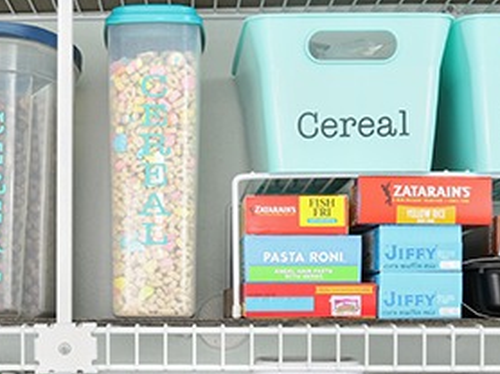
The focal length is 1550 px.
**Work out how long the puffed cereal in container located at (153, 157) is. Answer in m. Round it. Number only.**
0.3

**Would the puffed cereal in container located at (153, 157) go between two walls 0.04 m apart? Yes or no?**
no

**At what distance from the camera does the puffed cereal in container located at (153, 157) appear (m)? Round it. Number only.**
1.5

